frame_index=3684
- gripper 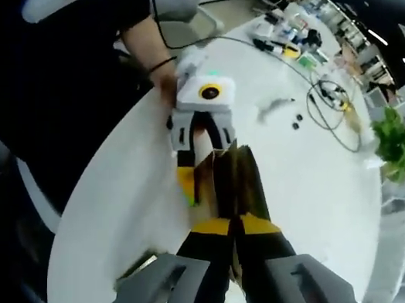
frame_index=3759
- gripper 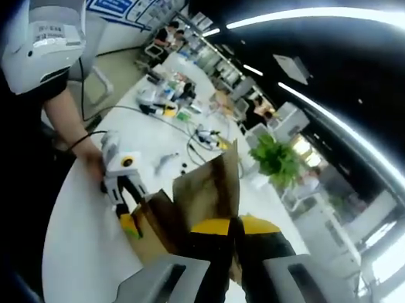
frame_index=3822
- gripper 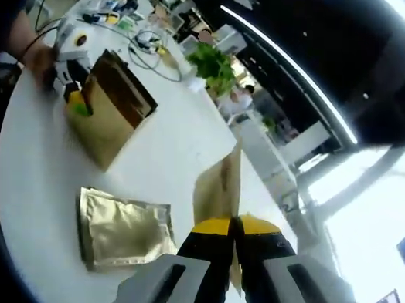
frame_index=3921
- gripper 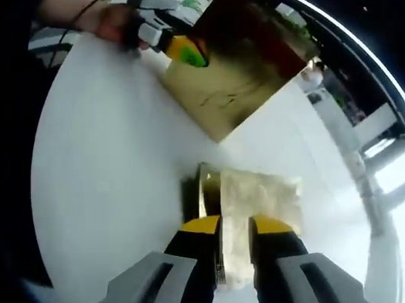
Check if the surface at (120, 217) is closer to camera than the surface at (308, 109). Yes
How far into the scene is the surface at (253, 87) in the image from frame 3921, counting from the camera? About 159 millimeters
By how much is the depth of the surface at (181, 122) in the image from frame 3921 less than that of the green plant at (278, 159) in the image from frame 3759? 606 millimeters
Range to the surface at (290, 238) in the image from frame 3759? About 762 millimeters
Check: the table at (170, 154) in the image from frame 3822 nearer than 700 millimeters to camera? Yes
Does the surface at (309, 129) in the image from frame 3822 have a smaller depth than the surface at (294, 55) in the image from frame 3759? No
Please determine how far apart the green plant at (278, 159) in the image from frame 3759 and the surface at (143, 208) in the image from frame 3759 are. About 764 millimeters
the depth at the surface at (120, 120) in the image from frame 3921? About 163 millimeters
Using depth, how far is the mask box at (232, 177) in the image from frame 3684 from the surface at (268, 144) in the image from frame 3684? About 270 millimeters
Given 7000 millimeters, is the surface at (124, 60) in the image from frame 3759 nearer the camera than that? Yes
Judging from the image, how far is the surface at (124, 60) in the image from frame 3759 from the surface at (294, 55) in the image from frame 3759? About 3955 millimeters
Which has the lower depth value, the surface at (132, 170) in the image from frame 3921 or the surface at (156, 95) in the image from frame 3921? The surface at (132, 170) in the image from frame 3921
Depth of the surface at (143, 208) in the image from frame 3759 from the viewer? About 241 millimeters
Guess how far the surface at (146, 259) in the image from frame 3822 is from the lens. About 212 millimeters
